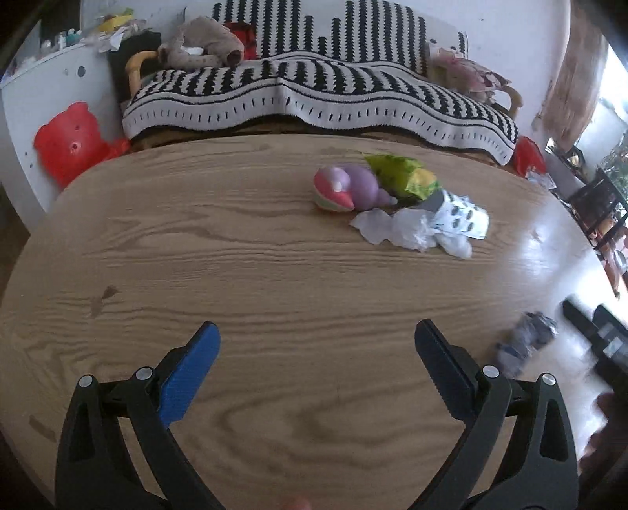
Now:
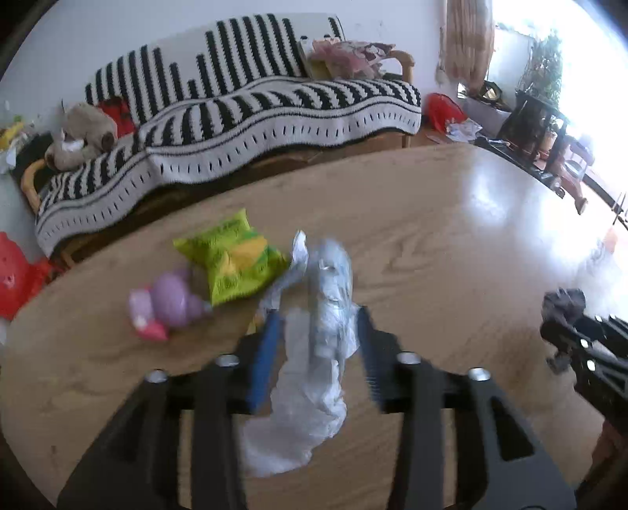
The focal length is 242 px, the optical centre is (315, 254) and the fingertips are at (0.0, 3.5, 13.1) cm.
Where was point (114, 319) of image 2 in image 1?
[273, 187]
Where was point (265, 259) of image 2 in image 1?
[434, 187]
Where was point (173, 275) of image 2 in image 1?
[363, 169]
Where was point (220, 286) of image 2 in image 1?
[410, 188]
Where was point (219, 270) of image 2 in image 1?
[411, 177]
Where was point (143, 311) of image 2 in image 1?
[343, 181]
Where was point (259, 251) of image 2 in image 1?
[433, 181]
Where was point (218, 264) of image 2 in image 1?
[411, 173]
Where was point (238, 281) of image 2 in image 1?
[418, 191]
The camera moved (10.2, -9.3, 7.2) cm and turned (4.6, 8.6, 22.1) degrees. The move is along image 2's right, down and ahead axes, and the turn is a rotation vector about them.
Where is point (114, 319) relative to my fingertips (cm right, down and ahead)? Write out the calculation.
In image 1: (273, 187)
Lens distortion: too large to triangulate
Depth by eye ≈ 18.3 cm
Right of the camera ≈ -21.3 cm
Down from the camera ≈ 6.9 cm
From the fingertips = (right, down, depth) − fingertips = (-21.3, 6.9, 18.3) − (0.0, 3.5, 13.1) = (-21.3, 3.4, 5.2) cm
Between the fingers? no
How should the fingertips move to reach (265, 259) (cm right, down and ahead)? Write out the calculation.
In image 1: (434, 187)
Lens distortion: too large to triangulate
Depth by eye ≈ 19.2 cm
Right of the camera = (x − centre x) × depth ÷ focal length = (265 − 315) × 19.2 ÷ 242 = -4.0 cm
Down from the camera = (y − centre y) × depth ÷ focal length = (259 − 254) × 19.2 ÷ 242 = 0.4 cm
From the fingertips = (right, down, depth) − fingertips = (-4.0, 0.4, 19.2) − (0.0, 3.5, 13.1) = (-4.0, -3.1, 6.1) cm
Between the fingers? no
